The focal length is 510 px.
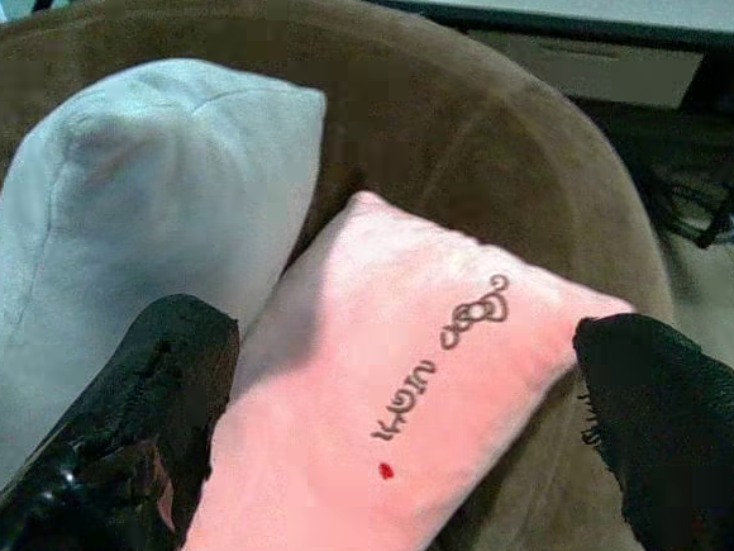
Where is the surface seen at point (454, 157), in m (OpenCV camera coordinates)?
(0.081, -0.108, 0.476)

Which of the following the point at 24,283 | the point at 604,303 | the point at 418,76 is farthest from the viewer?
the point at 418,76

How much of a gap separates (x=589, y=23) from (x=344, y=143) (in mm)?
330

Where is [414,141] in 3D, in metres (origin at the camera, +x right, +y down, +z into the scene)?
(0.046, -0.129, 0.496)

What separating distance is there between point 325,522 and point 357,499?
26 mm

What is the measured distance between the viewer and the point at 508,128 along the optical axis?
0.461 m

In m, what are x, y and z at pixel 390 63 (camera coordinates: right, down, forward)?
(0.024, -0.209, 0.512)

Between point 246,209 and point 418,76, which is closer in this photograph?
point 246,209

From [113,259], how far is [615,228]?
348 millimetres

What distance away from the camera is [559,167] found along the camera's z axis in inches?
16.86

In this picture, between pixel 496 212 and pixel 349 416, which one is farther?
pixel 496 212

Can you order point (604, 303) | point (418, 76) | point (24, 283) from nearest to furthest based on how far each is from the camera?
point (24, 283), point (604, 303), point (418, 76)

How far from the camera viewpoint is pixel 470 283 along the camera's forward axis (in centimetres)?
34.8

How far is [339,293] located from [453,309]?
0.092 meters

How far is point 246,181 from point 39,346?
15.0cm

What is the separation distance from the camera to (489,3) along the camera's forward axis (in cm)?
61.7

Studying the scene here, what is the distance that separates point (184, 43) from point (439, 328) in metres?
0.431

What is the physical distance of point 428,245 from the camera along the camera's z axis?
0.387 m

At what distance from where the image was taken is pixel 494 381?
316 mm

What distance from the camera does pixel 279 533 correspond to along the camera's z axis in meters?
0.336

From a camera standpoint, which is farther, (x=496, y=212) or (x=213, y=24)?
(x=213, y=24)

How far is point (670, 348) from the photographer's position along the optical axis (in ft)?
0.262

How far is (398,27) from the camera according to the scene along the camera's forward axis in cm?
53.2
